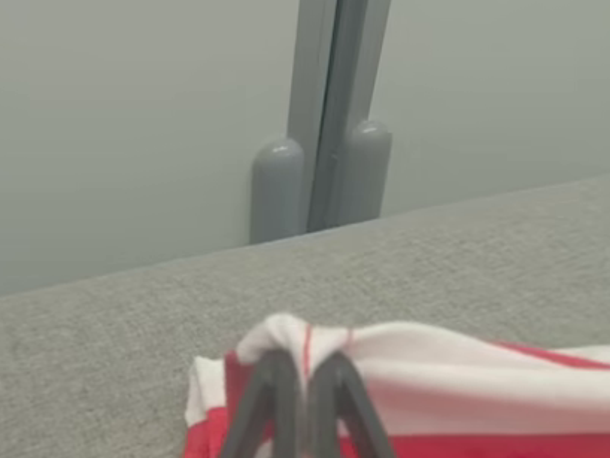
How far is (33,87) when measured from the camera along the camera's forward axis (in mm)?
394

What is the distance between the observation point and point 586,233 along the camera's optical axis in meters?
0.253

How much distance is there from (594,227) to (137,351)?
0.535 ft

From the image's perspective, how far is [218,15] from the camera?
16.68 inches

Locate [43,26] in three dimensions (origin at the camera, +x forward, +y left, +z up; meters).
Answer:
(0.379, 0.132, 0.102)

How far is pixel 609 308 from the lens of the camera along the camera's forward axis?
21.7 cm

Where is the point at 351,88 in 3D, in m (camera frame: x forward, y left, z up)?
(0.509, -0.032, 0.095)

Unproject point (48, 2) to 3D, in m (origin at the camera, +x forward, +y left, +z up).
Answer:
(0.373, 0.128, 0.113)

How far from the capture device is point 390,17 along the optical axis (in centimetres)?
48.9

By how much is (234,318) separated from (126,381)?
3.6cm

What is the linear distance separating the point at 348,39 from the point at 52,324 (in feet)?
1.113

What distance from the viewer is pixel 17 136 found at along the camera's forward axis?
406mm

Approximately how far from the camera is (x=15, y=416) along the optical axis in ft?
0.557

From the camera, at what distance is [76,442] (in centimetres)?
16.4

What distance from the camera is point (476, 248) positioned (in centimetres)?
23.8
